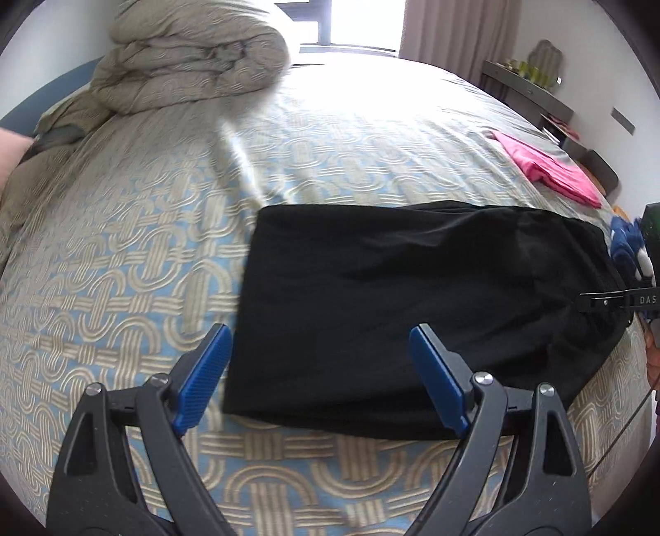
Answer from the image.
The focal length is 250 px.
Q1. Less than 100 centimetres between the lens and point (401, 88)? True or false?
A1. true

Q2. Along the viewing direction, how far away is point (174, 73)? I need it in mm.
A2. 451 millimetres

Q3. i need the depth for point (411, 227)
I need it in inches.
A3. 8.9 inches

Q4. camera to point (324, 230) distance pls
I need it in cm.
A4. 22.5 centimetres

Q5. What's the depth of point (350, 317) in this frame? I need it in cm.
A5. 18.5 centimetres

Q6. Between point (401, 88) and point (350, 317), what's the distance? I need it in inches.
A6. 26.8 inches

